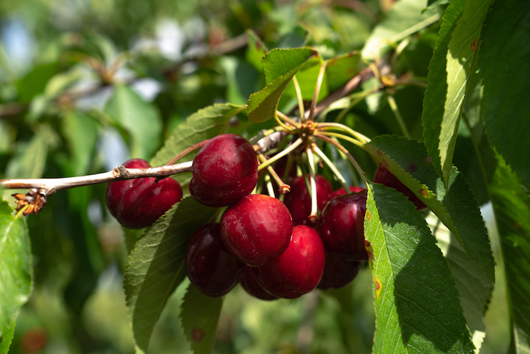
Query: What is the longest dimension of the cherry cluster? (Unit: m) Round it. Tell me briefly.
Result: Roughly 0.09 metres at its longest.
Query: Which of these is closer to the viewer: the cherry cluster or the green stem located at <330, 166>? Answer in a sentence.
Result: The cherry cluster is in front.
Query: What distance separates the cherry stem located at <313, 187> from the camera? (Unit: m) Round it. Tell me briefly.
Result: Roughly 0.17 metres from the viewpoint.
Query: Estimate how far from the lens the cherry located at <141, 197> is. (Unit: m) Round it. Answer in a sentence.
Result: The cherry located at <141, 197> sits about 0.16 metres away.
